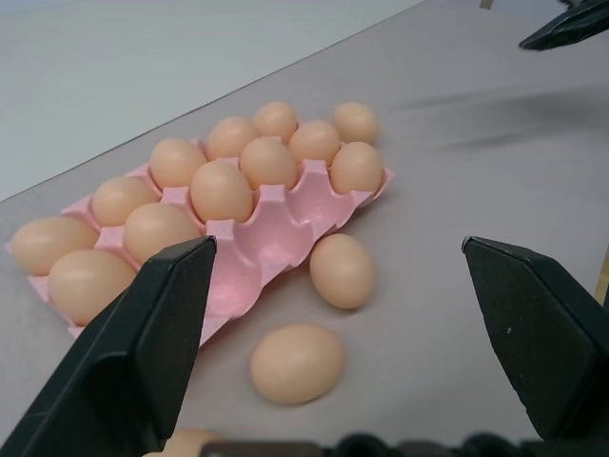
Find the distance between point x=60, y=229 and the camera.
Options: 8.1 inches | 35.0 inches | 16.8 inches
8.1 inches
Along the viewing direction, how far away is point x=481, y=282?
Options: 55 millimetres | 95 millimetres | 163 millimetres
95 millimetres
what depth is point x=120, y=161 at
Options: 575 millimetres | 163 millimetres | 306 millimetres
306 millimetres
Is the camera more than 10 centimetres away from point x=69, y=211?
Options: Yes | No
Yes
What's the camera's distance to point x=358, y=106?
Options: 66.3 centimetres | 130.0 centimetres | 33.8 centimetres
33.8 centimetres
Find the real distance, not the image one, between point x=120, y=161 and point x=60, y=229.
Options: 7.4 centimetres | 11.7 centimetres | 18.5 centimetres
11.7 centimetres
